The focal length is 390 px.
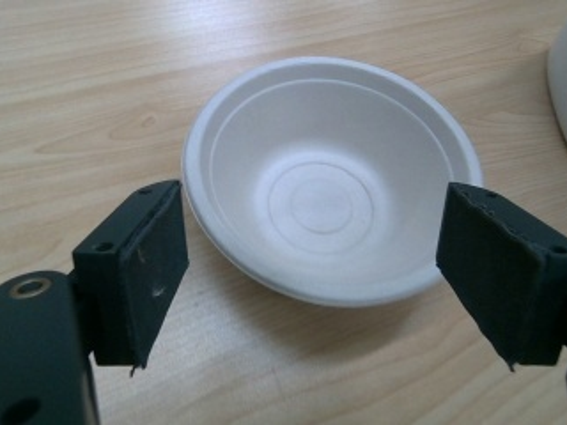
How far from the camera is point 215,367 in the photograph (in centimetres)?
16.4

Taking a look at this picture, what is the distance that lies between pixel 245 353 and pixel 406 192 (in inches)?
4.49

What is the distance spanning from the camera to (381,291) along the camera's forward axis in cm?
14.0

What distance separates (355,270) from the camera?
0.603 ft

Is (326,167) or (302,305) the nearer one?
(302,305)

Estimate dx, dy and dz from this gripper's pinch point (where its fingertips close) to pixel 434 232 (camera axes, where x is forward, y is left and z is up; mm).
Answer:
(60, -57, -7)

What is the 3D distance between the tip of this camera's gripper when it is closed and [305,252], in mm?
85

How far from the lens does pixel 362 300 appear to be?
5.41 inches

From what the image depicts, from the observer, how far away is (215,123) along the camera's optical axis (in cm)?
17.9

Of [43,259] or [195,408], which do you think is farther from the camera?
[43,259]

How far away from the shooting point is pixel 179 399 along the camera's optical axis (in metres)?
0.157

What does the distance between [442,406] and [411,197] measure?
0.320 feet

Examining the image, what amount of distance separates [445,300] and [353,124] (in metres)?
0.104

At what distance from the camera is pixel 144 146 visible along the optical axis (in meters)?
0.219

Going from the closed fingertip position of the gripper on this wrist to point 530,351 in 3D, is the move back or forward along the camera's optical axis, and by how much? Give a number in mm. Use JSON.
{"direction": "back", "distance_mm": 37}

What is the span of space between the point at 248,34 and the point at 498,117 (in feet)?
0.600

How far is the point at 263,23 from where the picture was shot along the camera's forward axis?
28.4 centimetres

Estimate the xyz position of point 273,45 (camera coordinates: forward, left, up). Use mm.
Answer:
(273, 7, 119)

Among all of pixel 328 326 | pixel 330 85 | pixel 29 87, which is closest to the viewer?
pixel 328 326

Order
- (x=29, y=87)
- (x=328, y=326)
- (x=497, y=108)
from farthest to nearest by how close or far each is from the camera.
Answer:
(x=497, y=108) > (x=29, y=87) > (x=328, y=326)

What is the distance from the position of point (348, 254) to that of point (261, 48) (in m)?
0.163

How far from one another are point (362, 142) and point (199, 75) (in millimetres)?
117

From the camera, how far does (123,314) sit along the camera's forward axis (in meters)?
0.073

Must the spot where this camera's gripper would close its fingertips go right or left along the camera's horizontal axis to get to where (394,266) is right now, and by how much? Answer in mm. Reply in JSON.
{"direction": "right", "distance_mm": 36}

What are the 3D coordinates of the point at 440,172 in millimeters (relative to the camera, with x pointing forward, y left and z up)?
(185, -76, 19)

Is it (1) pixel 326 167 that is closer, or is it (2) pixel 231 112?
(2) pixel 231 112

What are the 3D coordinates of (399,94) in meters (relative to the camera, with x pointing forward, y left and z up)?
(0.200, -0.061, 0.062)
